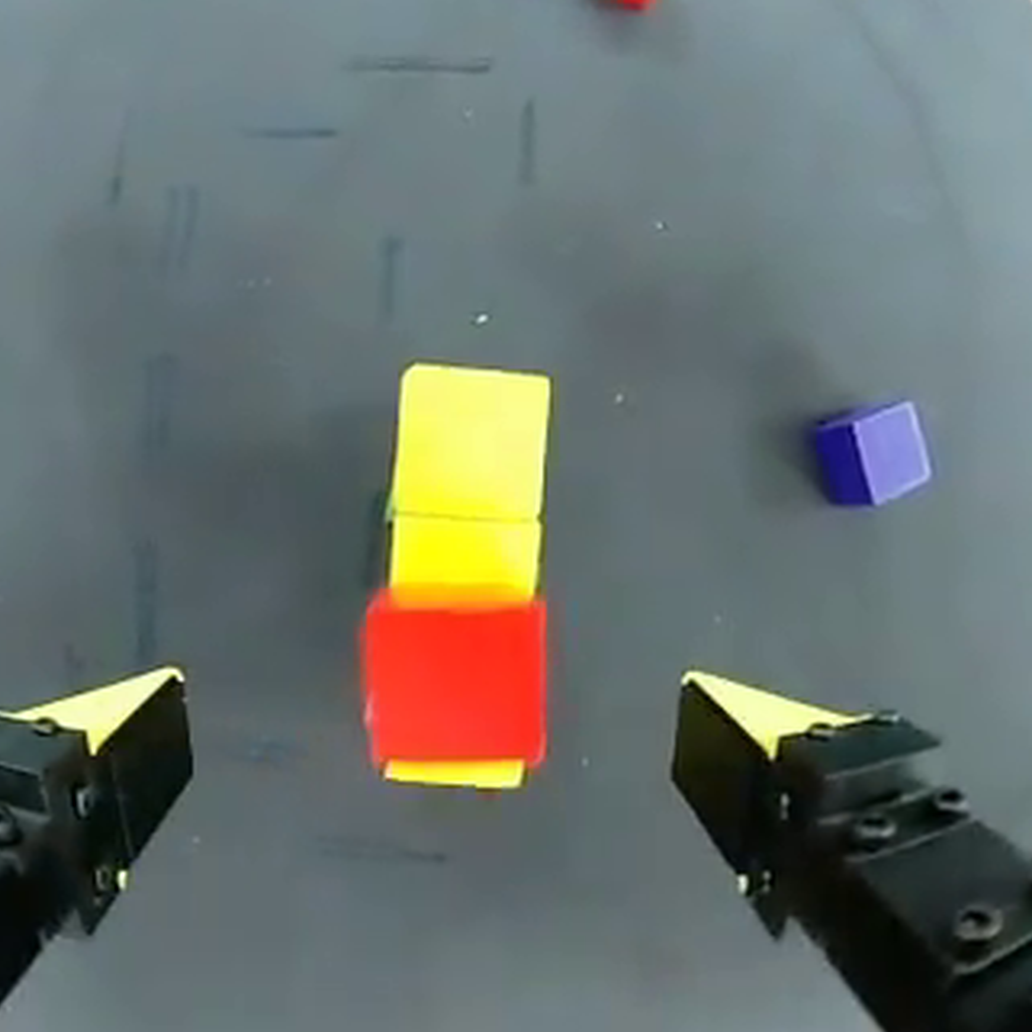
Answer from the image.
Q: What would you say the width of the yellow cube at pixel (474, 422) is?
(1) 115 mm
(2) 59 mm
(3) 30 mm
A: 3
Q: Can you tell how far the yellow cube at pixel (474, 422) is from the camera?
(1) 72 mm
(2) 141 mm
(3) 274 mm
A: 2
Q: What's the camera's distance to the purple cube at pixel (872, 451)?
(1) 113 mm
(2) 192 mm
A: 2
